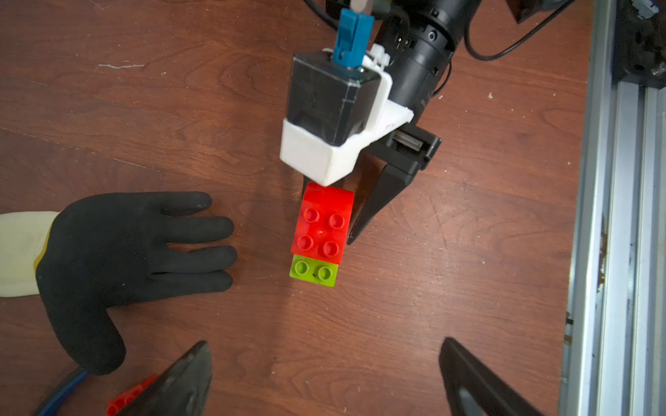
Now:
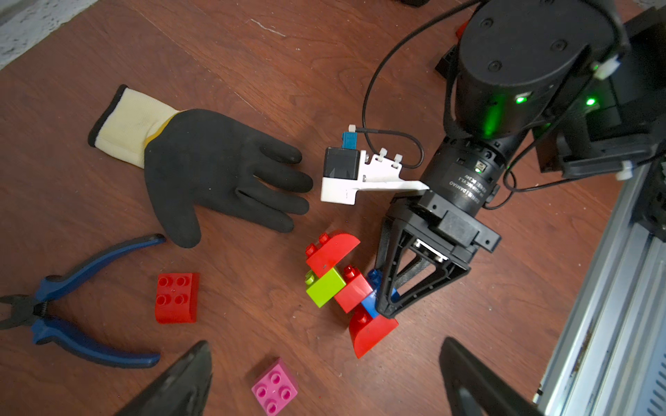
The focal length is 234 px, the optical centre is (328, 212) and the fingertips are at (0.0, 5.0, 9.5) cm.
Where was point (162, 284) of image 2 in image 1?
[112, 413]
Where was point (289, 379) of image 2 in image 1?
out of view
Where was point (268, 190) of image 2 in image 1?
[184, 257]
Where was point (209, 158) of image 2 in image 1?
[107, 251]
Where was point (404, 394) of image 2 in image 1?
[420, 398]
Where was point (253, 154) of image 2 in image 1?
[153, 224]
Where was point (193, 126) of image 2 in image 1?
[75, 225]
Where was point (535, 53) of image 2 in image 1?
out of view
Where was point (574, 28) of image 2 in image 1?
out of view
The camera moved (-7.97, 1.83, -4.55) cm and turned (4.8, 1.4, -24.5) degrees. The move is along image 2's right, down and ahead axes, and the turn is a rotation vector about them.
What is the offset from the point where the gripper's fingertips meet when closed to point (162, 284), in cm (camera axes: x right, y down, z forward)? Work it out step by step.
In image 1: (112, 413)
Lens distortion: small
With the camera's turn undone = (112, 413) rotated by (-4.8, -1.4, 24.5) degrees = (12, 332)
Shift in x = 12 − 162 = -150 px
Pixels from centre = 12 − 328 = -316 px
Depth = (focal length × move right − pixels from centre × move ahead) ÷ shift = (234 × (-7.97) − (-316) × (-4.55)) ÷ (-150) = (-1864.98 − 1437.8) ÷ (-150) = -3302.78 ÷ (-150) = 22.0 cm
Right of the camera ≈ -15.6 cm
Down from the camera ≈ 6.4 cm
Offset = (right, down, depth) − fingertips = (-15.6, 6.4, 22.0) − (0.0, 5.0, 9.5) = (-15.6, 1.4, 12.5) cm
Between the fingers? no
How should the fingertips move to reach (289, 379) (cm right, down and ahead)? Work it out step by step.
In image 1: out of view, so can't triangulate
Depth by eye ≈ 22.8 cm
Right of the camera ≈ -3.7 cm
Down from the camera ≈ 15.3 cm
Offset = (right, down, depth) − fingertips = (-3.7, 15.3, 22.8) − (0.0, 5.0, 9.5) = (-3.7, 10.3, 13.3) cm
Between the fingers? no
